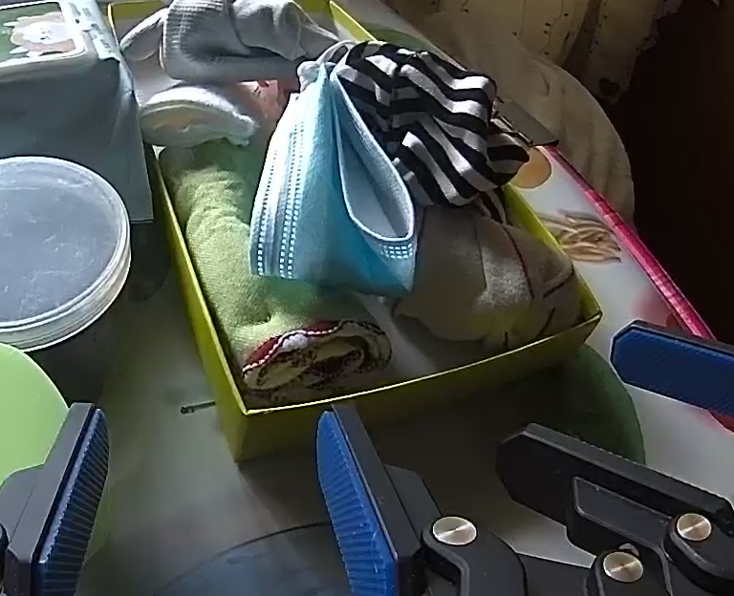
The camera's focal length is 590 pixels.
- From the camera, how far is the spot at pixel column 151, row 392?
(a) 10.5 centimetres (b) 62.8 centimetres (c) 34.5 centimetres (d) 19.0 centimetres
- (d) 19.0 centimetres
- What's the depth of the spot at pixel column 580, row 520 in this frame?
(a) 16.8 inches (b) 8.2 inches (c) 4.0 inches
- (c) 4.0 inches
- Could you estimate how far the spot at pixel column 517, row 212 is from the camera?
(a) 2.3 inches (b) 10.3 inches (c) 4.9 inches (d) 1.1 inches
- (b) 10.3 inches
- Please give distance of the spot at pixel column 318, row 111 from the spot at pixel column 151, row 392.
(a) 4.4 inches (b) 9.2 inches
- (a) 4.4 inches
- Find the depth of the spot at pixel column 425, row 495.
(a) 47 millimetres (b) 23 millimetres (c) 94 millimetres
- (c) 94 millimetres
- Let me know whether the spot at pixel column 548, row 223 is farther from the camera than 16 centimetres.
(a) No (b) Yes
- (b) Yes
